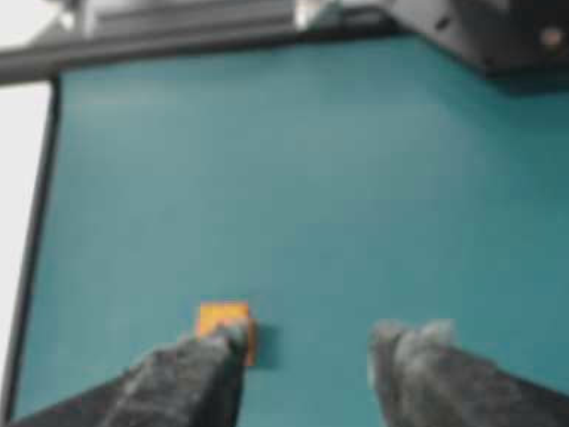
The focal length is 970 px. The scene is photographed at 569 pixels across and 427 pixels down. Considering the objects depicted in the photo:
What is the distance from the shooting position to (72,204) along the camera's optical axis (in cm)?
57.2

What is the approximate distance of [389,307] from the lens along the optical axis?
0.501 m

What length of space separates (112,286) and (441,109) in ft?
0.689

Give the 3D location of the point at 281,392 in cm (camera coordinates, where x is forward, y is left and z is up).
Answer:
(49.3, 0.1, -9.2)

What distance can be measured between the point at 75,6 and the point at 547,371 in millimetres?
377

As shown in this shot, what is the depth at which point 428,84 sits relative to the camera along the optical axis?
55.7cm

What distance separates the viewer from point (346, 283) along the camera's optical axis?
51.2 centimetres

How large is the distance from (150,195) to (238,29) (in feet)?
0.384

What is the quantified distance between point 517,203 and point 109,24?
0.284m

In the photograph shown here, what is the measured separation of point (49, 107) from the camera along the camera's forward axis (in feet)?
1.999

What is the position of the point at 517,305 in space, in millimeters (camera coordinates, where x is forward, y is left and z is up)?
(486, -117, -46)

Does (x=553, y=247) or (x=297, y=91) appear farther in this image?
(x=297, y=91)

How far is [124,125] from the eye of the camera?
1.935 ft

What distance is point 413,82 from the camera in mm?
560

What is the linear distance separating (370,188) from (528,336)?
119mm

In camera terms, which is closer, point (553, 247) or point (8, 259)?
point (553, 247)

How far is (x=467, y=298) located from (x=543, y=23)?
6.06 inches

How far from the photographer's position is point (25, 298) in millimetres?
552

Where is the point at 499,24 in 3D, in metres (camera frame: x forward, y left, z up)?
(0.534, -0.117, 0.102)

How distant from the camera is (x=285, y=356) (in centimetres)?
50.1
